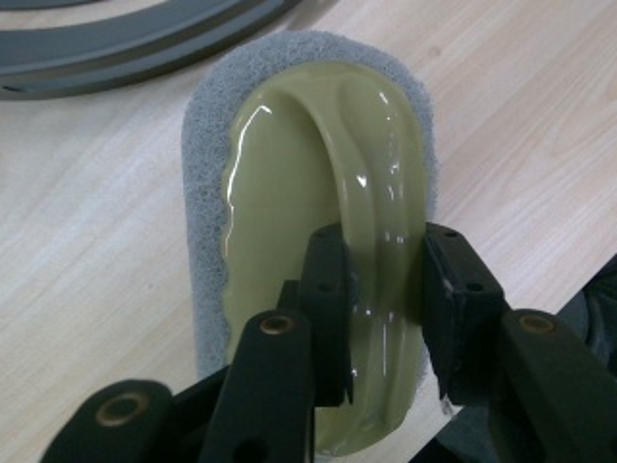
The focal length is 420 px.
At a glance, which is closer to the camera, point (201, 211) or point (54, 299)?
point (201, 211)

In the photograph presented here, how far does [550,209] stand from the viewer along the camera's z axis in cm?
21.4

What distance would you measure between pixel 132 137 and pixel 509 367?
177 millimetres

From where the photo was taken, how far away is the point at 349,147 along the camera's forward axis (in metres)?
0.094

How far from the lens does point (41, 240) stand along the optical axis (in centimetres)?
19.1

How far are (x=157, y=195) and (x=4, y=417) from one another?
121 millimetres

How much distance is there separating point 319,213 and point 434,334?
45mm

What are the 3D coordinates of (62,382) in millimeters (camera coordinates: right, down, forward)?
(-112, 69, 200)

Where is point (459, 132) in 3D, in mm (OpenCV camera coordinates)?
(76, -50, 204)

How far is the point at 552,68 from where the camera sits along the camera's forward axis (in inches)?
8.08

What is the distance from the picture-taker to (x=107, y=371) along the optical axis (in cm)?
20.2

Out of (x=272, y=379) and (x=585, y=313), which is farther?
(x=585, y=313)

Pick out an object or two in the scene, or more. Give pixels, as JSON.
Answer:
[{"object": "scrubber", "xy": [321, 145]}]

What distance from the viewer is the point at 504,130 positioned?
0.678ft

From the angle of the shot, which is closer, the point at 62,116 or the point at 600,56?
the point at 62,116

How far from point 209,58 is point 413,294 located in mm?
143

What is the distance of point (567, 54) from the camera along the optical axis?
205mm

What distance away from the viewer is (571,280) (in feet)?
0.726
